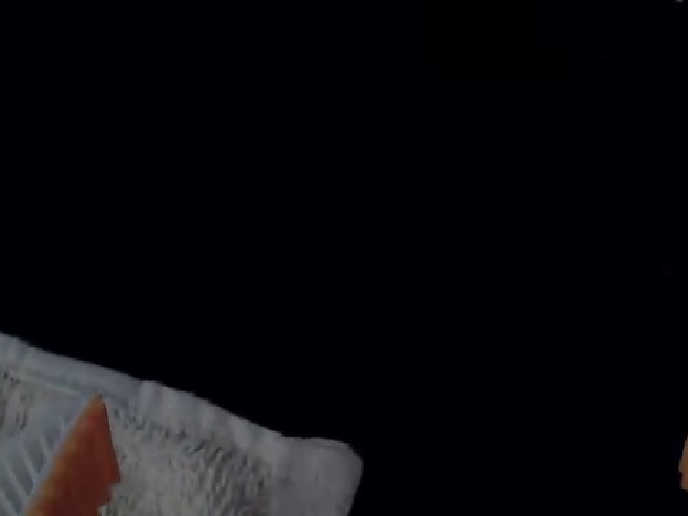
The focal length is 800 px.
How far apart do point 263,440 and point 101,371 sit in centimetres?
4.2

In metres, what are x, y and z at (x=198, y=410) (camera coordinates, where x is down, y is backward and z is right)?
(0.031, -0.158, -0.030)

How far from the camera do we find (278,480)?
14.5cm

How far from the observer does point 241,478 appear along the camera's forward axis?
0.488 ft

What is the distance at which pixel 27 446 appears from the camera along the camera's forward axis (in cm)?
10.6

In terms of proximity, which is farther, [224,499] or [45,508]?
[224,499]

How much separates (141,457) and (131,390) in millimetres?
16

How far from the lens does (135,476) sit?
153 mm

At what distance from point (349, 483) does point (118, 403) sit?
5.6cm

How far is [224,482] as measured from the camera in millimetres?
148

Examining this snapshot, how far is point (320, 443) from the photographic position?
0.463 ft

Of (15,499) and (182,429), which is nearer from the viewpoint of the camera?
(15,499)

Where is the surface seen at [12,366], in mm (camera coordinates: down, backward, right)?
(25, -171, -79)

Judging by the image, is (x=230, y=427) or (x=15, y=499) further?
(x=230, y=427)

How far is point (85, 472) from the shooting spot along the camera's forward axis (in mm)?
112

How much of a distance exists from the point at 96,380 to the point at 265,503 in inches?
1.94

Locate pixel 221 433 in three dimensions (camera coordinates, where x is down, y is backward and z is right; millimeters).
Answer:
(35, -155, -25)

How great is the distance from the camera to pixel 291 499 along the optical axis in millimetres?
141

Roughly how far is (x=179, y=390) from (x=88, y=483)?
51 millimetres

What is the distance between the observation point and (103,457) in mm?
120
